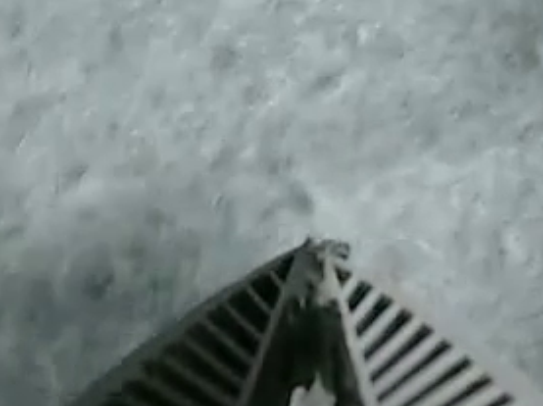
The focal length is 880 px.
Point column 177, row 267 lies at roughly 18.2 cm from the camera.
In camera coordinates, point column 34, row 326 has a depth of 18.1 cm.
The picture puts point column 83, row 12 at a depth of 20.8 cm.
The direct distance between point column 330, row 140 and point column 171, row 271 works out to 4.3 cm.
